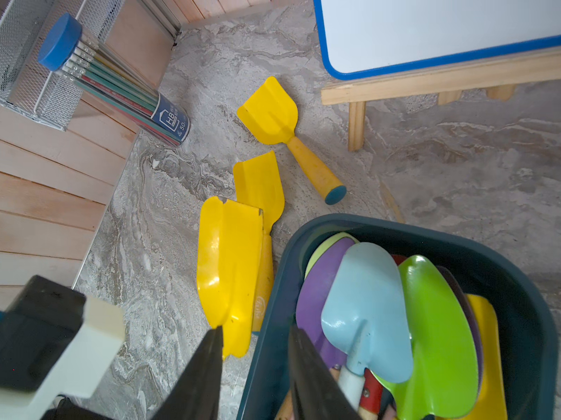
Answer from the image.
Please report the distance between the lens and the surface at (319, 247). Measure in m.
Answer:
about 0.238 m
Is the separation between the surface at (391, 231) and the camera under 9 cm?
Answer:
no
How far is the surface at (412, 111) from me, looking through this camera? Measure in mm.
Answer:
about 270 mm
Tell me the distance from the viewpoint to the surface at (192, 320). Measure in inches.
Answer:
about 12.4 in
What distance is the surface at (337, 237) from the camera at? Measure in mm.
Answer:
about 232 mm
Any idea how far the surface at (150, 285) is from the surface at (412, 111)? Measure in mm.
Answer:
about 424 mm
